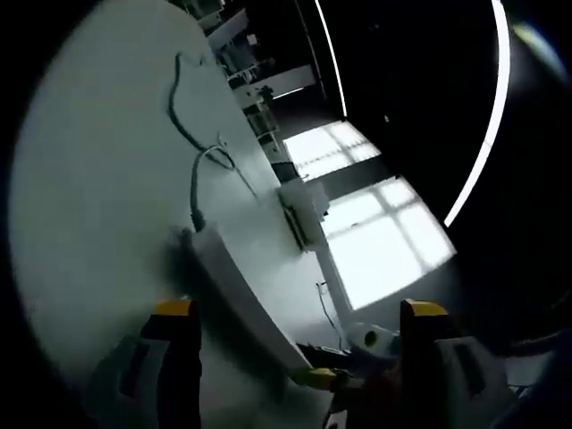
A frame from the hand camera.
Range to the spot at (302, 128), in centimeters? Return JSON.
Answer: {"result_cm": 462.8}
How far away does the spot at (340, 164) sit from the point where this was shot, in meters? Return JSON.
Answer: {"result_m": 3.628}
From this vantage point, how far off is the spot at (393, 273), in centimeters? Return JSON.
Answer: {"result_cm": 227.5}
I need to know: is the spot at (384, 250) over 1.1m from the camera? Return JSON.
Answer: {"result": true}
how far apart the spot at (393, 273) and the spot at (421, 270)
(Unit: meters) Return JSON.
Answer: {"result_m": 0.439}
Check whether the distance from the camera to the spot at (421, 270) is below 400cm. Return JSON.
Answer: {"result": true}
